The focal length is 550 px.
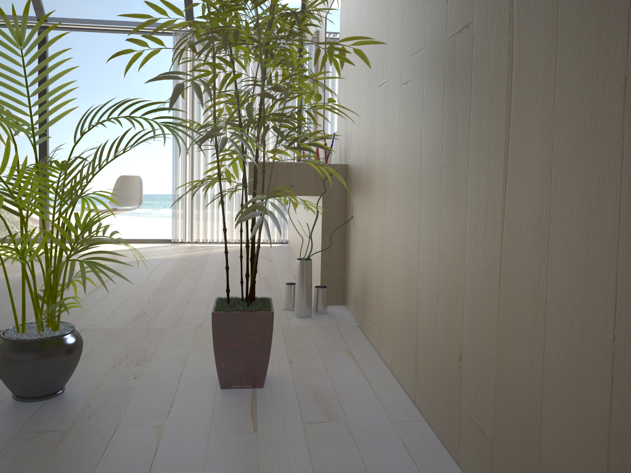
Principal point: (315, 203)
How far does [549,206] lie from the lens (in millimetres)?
967

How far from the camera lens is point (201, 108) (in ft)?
17.2

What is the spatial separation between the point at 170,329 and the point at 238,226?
291cm

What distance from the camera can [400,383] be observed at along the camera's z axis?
188cm

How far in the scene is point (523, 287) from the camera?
1056 mm

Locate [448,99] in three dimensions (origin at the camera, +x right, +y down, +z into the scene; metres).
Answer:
(0.36, -0.28, 1.47)

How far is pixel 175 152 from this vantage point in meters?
5.28

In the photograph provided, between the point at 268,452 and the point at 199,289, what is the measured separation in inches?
79.9

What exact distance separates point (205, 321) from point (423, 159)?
1.46 metres

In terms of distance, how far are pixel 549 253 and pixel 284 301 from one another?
2047mm

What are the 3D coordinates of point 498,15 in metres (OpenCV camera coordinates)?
(0.40, -0.41, 1.18)

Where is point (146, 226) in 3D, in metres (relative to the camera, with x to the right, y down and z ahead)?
(-4.75, 0.63, 15.33)

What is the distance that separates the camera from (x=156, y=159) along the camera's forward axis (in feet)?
50.2

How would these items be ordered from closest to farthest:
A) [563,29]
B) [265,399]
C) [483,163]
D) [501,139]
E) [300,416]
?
1. [563,29]
2. [501,139]
3. [483,163]
4. [300,416]
5. [265,399]

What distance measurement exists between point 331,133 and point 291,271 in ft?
3.56

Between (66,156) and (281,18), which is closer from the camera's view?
(281,18)

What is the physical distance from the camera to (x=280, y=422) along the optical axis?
1.57 metres

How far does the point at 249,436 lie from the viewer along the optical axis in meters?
1.49

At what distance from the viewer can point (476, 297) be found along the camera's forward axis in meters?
1.27

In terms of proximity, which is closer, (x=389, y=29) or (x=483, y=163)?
(x=483, y=163)

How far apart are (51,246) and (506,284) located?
52.7 inches

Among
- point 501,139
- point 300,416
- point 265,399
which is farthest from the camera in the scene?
point 265,399
